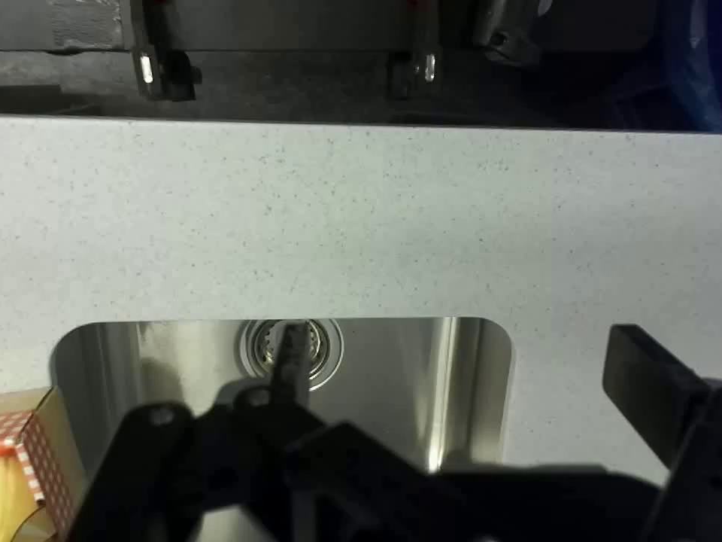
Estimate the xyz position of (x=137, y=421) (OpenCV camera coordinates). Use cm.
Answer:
(-4.4, 2.9, 10.6)

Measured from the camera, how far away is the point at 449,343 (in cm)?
61.8

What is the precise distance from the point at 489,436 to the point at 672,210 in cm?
26.6

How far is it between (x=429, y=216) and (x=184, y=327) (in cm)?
27.4

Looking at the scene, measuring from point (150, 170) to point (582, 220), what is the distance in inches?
13.20

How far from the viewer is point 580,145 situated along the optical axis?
1.406ft

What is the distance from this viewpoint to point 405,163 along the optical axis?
41.5cm

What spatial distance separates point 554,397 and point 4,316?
0.46 meters

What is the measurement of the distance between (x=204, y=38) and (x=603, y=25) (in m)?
0.32

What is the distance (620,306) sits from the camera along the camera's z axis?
1.582ft

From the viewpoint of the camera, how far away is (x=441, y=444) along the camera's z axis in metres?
0.67

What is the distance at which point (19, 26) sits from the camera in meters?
0.41

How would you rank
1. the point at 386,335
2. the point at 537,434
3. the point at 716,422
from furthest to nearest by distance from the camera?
1. the point at 386,335
2. the point at 537,434
3. the point at 716,422

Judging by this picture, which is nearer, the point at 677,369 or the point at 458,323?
the point at 677,369

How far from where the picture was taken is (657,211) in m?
0.46

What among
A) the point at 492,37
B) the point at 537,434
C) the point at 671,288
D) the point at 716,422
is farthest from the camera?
the point at 537,434

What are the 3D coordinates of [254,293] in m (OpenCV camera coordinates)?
(-0.083, 0.017, 0.431)

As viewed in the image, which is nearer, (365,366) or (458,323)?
(458,323)

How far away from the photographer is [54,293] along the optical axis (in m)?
0.41

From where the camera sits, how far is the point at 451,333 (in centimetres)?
60.7

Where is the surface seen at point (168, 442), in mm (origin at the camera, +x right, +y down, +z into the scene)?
(-35, 31, 100)

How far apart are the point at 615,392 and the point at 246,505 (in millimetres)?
102

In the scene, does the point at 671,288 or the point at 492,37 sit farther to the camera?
the point at 671,288
